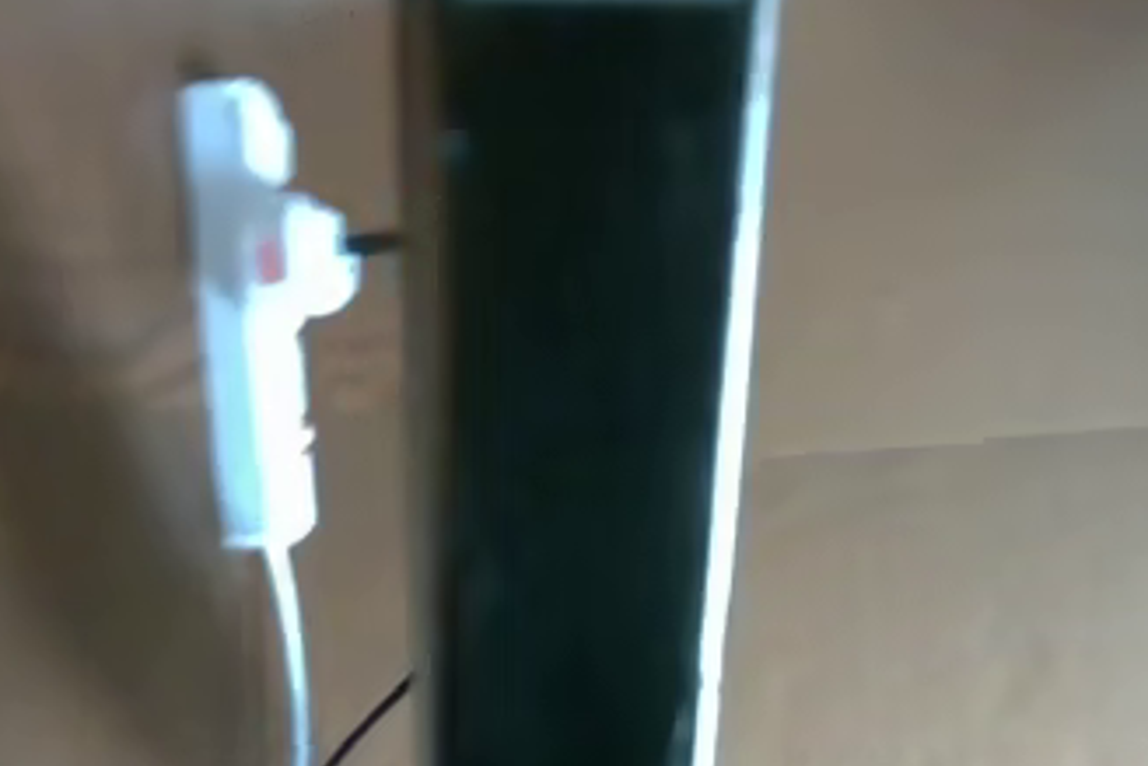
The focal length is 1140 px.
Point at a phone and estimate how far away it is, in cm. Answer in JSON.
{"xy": [589, 480], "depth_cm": 4.8}
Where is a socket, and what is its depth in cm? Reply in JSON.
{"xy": [246, 306], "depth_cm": 51.3}
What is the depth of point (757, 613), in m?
0.944
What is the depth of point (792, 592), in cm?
93.7
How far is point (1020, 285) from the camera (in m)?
0.881
